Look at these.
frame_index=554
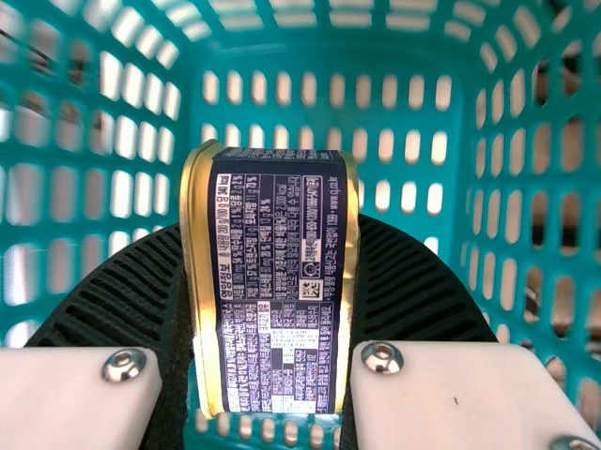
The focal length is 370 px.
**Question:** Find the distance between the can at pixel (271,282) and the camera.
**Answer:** 10.4 cm

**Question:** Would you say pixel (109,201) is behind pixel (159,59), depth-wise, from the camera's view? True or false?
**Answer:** False

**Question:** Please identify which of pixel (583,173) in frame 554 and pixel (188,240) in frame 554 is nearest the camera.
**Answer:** Pixel (188,240) in frame 554

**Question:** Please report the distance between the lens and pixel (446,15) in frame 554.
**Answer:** 20.5 cm

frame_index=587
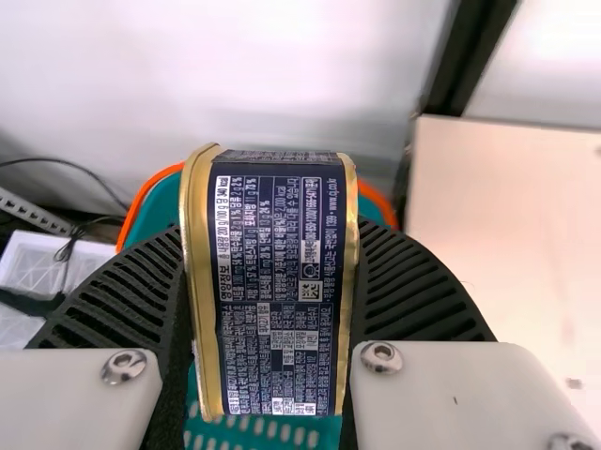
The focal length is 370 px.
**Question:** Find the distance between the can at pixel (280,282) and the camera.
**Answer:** 10.4 cm

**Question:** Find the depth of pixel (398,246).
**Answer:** 11.0 cm

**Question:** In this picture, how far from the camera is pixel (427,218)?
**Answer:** 32.4 cm

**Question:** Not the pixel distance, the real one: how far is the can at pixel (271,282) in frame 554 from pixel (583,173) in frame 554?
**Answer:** 13.6 cm

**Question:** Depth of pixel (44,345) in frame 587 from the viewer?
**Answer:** 7.7 cm

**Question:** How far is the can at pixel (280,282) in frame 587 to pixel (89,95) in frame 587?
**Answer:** 56.3 cm

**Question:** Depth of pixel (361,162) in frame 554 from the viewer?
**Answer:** 26.0 cm

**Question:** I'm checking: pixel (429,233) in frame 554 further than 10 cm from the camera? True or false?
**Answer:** True

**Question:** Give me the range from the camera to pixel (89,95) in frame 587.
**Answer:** 53.4 cm

